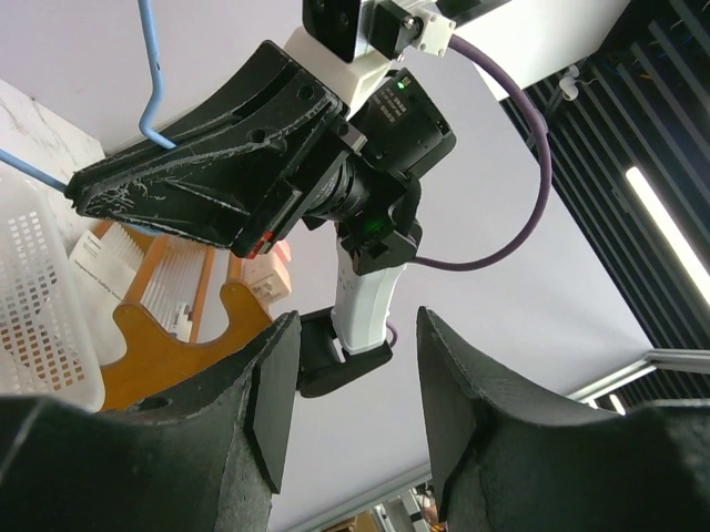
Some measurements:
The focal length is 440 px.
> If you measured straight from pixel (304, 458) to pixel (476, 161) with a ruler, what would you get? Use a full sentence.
The segment joining pixel (304, 458) and pixel (476, 161) has a length of 78.5cm.
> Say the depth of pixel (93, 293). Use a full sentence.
In this image, the depth of pixel (93, 293) is roughly 70.5cm.
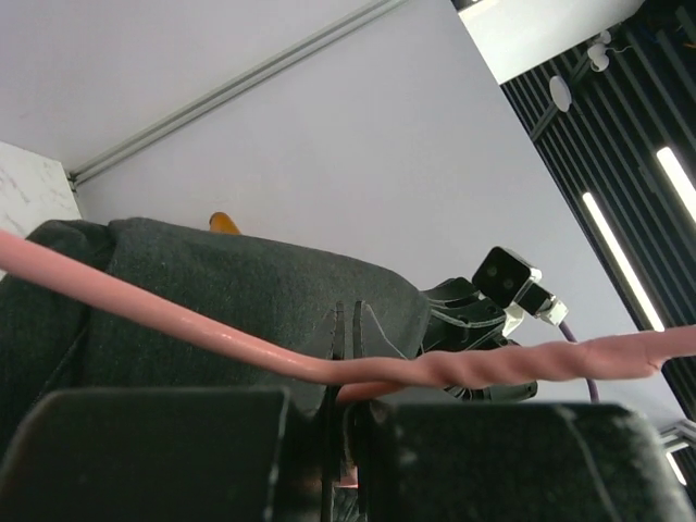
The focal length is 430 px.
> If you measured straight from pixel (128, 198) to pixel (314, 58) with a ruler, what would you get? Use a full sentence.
The segment joining pixel (128, 198) and pixel (314, 58) has a length of 53.4cm.
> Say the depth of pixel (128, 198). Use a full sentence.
In this image, the depth of pixel (128, 198) is roughly 98.5cm.
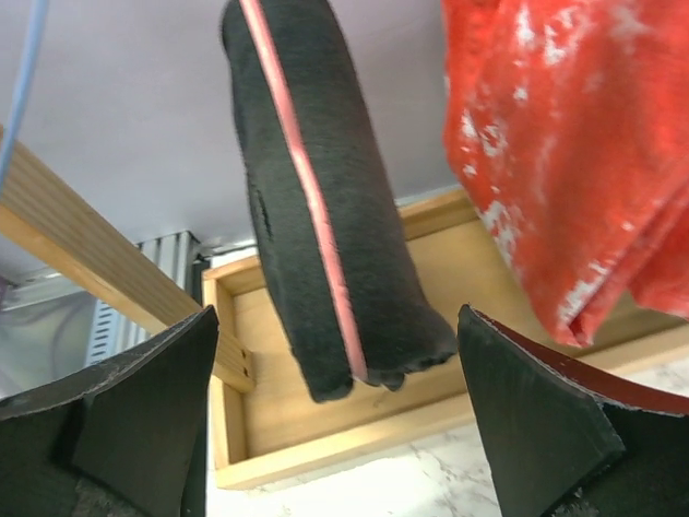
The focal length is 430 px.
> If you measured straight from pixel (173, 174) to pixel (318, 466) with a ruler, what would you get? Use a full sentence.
The segment joining pixel (173, 174) and pixel (318, 466) has a length of 38.2cm.
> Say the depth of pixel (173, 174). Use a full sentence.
In this image, the depth of pixel (173, 174) is roughly 53.5cm.
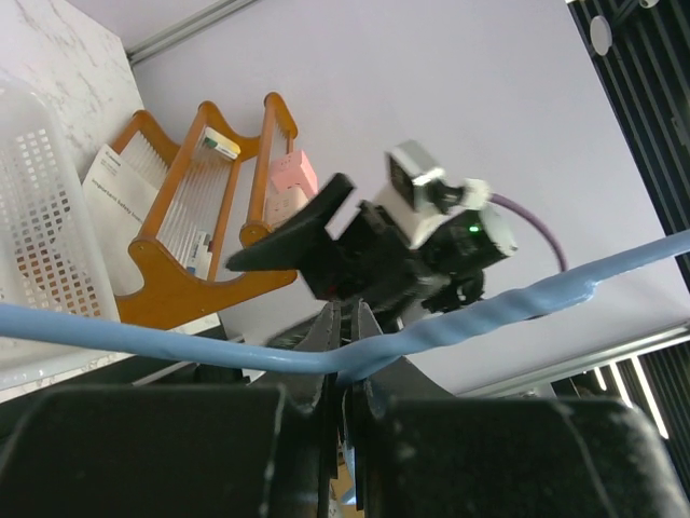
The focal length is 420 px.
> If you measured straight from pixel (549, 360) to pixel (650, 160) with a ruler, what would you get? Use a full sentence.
The segment joining pixel (549, 360) and pixel (650, 160) has a length of 249.7cm.
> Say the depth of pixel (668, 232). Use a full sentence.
In this image, the depth of pixel (668, 232) is roughly 280.5cm.
